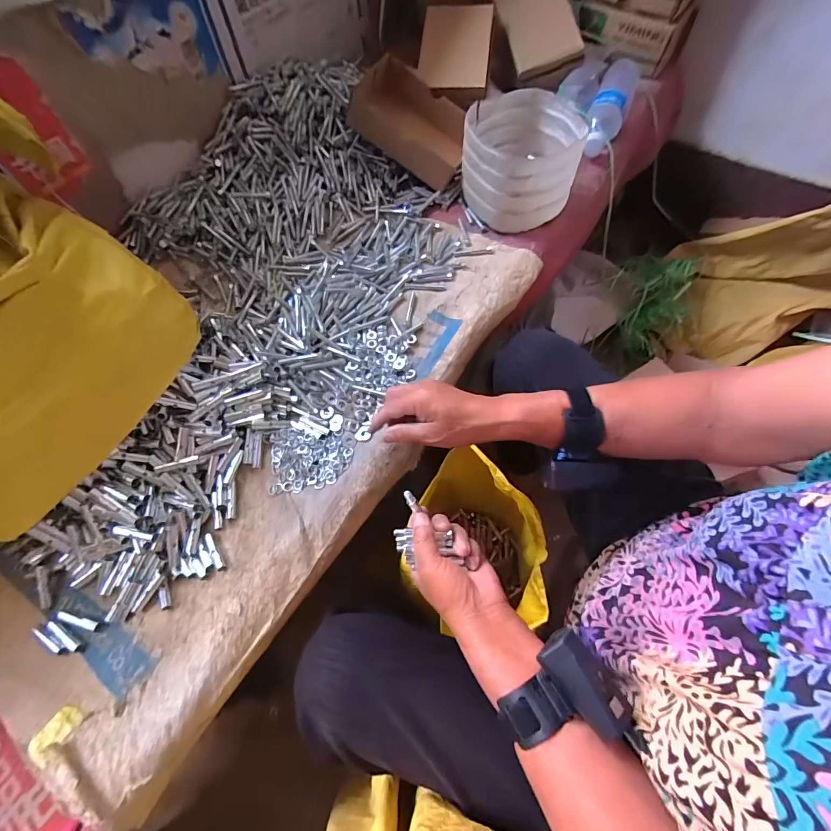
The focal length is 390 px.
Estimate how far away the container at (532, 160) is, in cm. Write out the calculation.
Endpoints: (521, 88), (521, 232)
Actual span ~ 21.9 cm
Span in pixels = 232 - 88 = 144 px
Depth = focal length * actual span / span in pixels = 390 * 21.9 / 144 = 59.3 cm
